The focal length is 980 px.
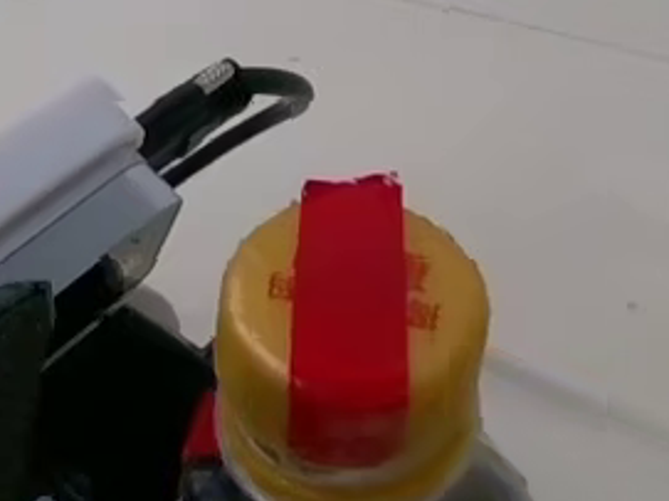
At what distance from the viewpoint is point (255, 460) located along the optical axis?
0.342 feet

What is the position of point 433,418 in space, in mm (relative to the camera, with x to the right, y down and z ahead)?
(10, 17, 97)

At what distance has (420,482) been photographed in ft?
0.344

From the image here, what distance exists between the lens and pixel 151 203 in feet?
0.519

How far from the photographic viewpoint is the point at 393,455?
9.8cm

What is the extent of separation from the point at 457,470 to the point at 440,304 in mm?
23

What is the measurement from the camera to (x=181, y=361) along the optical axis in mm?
186

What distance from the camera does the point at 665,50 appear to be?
1.291ft

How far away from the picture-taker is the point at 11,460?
0.088m

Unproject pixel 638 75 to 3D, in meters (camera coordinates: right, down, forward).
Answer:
(0.120, -0.069, 0.386)

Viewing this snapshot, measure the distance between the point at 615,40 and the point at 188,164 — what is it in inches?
10.36

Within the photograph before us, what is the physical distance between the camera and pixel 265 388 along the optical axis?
9.6 centimetres

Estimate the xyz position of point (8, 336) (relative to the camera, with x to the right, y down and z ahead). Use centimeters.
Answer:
(-3.0, 0.8, 8.8)

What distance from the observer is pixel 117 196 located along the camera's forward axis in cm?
15.5

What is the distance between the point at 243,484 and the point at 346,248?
0.102ft
